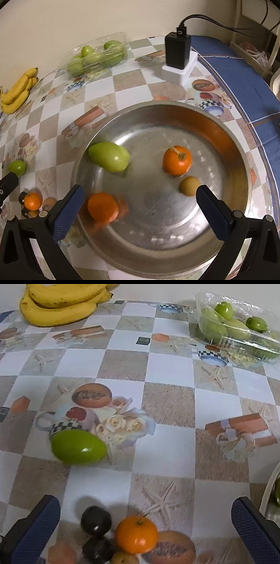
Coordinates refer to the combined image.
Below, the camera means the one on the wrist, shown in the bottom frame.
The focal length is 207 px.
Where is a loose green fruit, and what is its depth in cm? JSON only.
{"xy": [79, 447], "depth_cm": 19.3}
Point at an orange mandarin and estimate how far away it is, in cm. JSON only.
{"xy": [136, 534], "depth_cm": 15.6}
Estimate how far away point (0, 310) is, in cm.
39.3
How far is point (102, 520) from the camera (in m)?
0.170
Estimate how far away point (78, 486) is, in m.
0.204
